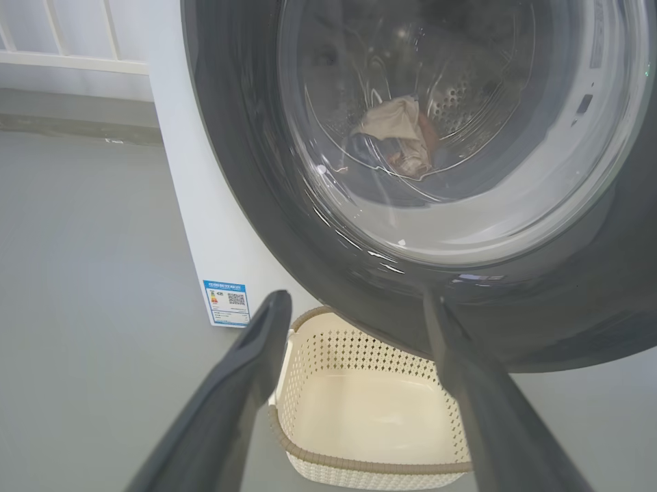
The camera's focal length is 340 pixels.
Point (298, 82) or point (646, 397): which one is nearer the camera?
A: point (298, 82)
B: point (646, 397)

A

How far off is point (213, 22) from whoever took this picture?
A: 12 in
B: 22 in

A

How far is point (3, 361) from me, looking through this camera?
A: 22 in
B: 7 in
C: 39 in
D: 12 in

A

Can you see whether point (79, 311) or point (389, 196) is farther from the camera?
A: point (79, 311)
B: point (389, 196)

A

